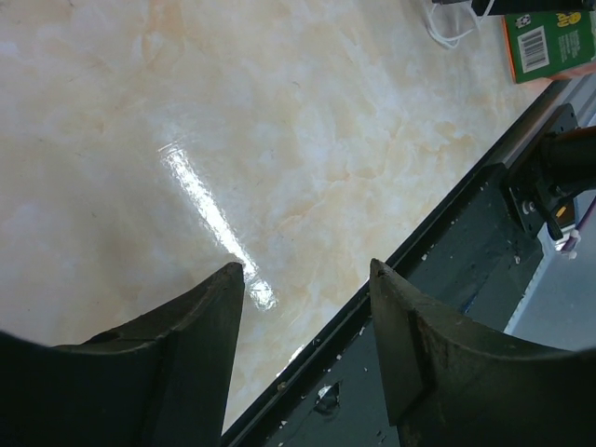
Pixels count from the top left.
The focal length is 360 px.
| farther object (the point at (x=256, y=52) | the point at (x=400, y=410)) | the point at (x=256, y=52) |
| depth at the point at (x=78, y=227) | 142 mm |
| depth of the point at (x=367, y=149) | 238 mm |
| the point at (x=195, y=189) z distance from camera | 170 mm |
